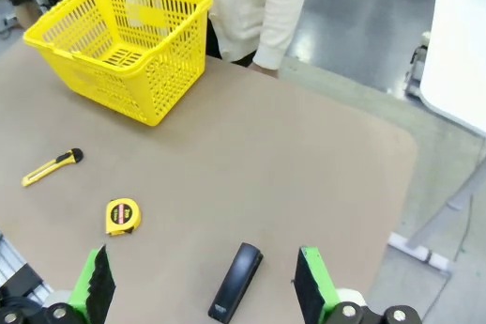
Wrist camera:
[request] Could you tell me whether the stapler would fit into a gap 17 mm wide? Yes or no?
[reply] no
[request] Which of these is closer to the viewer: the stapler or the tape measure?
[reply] It's the stapler.
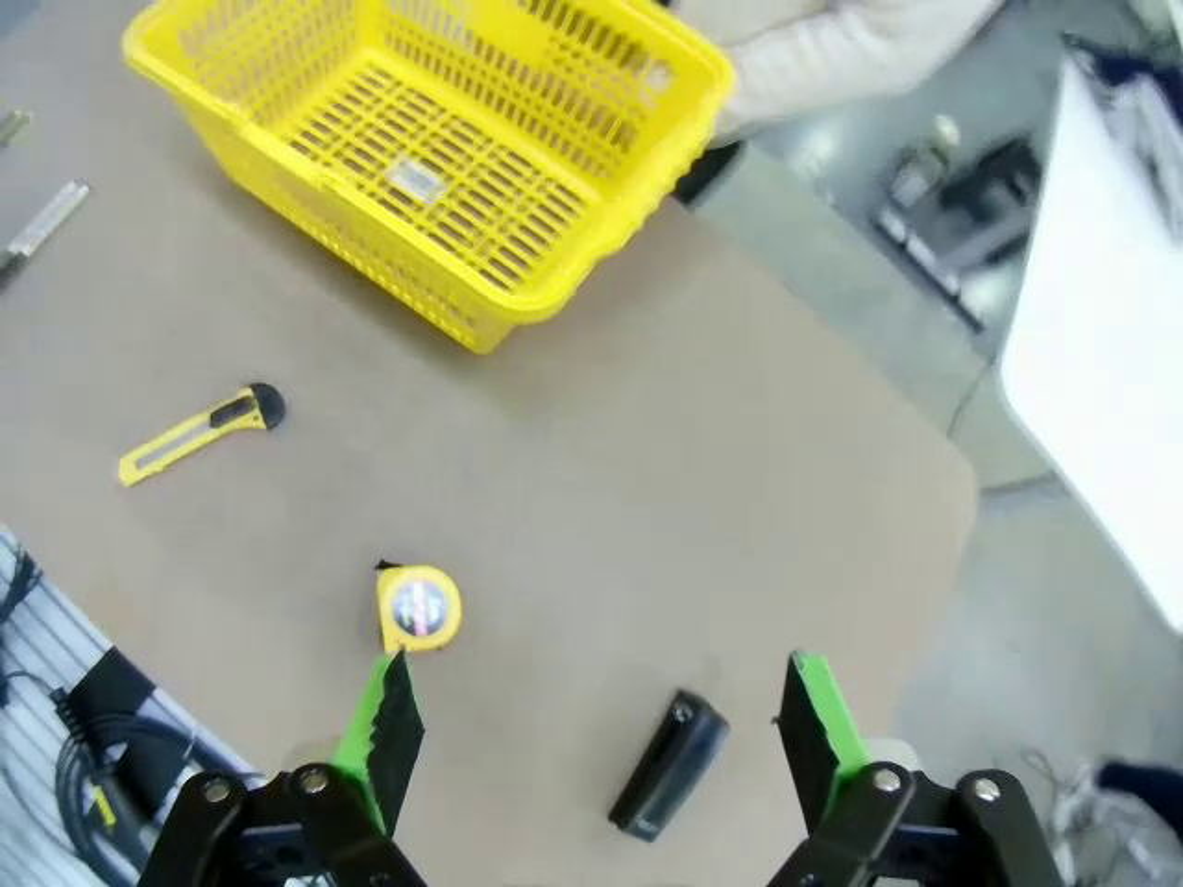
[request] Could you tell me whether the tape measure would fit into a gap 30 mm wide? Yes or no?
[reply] no
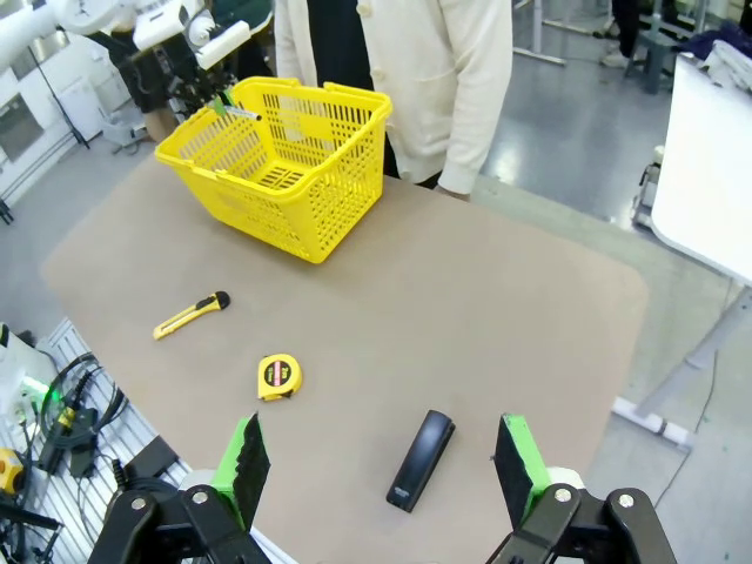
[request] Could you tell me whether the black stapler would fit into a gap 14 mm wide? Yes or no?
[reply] no
